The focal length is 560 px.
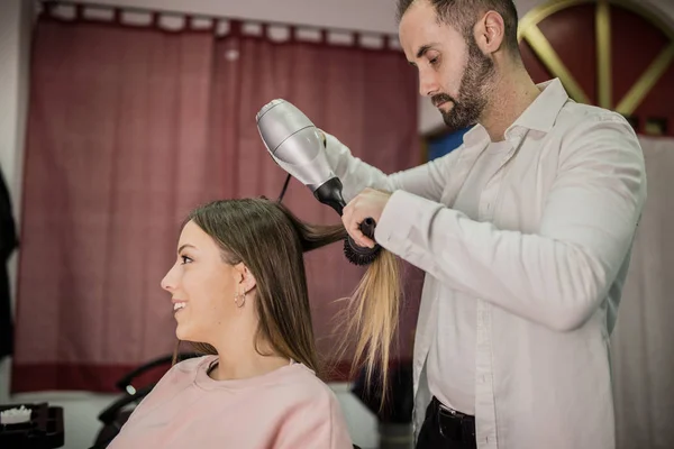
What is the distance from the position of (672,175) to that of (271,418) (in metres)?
2.35

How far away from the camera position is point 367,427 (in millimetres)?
3061

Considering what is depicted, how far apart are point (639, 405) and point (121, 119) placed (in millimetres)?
2807

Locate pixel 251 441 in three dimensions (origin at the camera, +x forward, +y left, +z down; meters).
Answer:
(1.13, 0.17, 0.44)

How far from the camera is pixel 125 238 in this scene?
279cm

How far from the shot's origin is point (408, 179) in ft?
5.45

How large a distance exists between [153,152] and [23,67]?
0.71m

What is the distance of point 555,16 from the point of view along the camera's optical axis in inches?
99.9

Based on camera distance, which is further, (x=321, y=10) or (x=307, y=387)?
(x=321, y=10)

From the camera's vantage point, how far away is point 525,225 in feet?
4.02

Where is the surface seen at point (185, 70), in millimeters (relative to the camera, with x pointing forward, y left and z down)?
(2877, 772, -789)

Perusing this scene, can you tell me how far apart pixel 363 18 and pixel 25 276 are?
7.13ft

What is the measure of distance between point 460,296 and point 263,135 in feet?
1.95

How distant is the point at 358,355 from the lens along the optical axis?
1.37 m

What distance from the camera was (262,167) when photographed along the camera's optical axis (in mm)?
2951

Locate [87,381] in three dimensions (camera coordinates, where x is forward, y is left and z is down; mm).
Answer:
(2732, 1213, 760)

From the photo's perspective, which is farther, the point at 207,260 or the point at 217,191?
the point at 217,191

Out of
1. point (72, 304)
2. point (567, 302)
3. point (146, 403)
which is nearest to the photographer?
point (567, 302)

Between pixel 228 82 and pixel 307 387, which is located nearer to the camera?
pixel 307 387

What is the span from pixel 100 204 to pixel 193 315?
1.76 m

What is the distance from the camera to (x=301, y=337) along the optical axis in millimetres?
1325

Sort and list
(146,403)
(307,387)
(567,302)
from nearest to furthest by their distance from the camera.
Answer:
(567,302)
(307,387)
(146,403)

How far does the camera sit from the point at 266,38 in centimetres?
297
